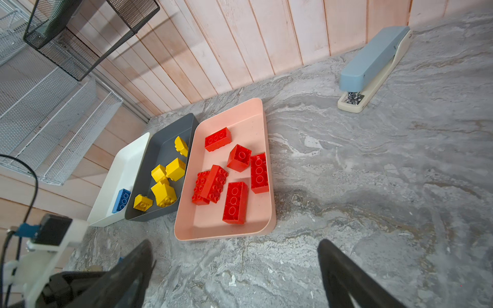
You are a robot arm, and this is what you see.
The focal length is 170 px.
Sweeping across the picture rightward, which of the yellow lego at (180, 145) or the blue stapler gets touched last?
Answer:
the blue stapler
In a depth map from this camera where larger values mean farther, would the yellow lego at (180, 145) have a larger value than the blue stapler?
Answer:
yes
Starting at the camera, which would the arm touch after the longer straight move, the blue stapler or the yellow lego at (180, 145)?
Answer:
the yellow lego
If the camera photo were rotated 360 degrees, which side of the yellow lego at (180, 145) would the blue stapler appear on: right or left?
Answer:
right
